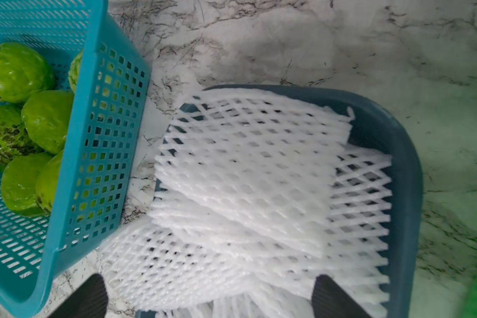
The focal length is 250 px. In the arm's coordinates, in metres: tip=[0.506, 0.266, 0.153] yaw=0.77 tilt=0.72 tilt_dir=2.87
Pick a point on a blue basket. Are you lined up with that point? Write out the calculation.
Blue basket: pixel (45, 10)
Going straight down, the gripper lands at: (249, 260)
Error right in the picture: about -0.214 m
Error up in the picture: about 0.203 m
Picture right, in the arm's axes = (cos(yaw), sin(yaw)) = (cos(0.77), sin(0.77)) = (0.718, 0.696)
Picture up, in the arm's axes = (-sin(yaw), cos(yaw)) = (-0.696, 0.718)
Move = error right * picture right + error up * picture up = -0.214 * (0.718, 0.696) + 0.203 * (-0.696, 0.718) = (-0.295, -0.003) m
Goal = tip + move = (0.506, 0.266) + (-0.295, -0.003) = (0.211, 0.263) m
Distance to move = sqrt((-0.295)^2 + (-0.003)^2) = 0.295 m
Lined up (within 0.02 m)? 0.295 >= 0.02, so no
